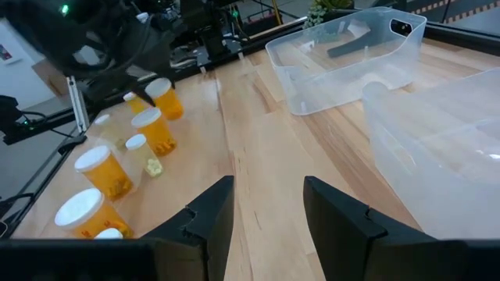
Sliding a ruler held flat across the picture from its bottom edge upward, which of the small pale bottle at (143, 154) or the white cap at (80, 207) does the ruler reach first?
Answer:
the white cap
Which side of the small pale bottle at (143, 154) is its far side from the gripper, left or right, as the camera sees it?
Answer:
left
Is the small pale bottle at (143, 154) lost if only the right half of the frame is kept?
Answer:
yes
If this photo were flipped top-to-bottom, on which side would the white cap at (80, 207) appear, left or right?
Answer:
left
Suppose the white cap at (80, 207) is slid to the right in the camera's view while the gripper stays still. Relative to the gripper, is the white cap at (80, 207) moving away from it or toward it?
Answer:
toward it
